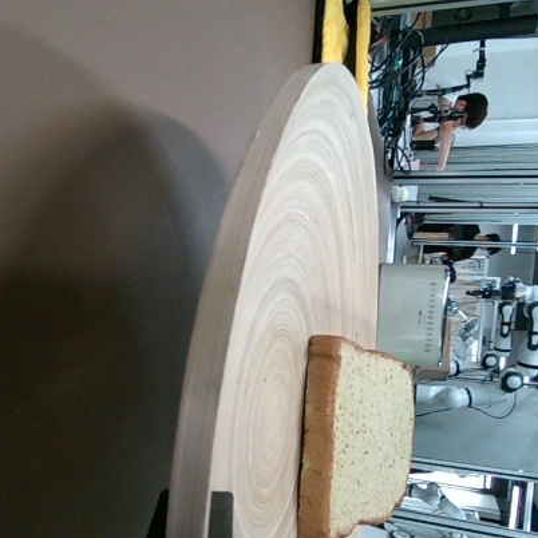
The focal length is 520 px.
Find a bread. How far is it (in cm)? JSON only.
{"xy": [357, 439], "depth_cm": 29.9}
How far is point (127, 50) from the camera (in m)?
0.205
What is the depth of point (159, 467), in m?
0.261
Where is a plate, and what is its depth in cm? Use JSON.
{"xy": [289, 268], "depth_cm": 23.0}
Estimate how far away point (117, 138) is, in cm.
20.3
